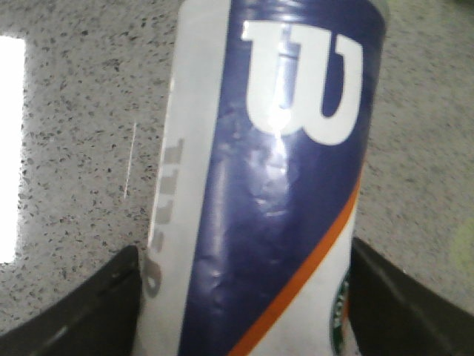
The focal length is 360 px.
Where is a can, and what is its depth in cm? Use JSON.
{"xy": [275, 77], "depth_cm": 8.1}
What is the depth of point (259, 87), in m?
0.08
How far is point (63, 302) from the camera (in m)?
0.08
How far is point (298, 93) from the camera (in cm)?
8.2
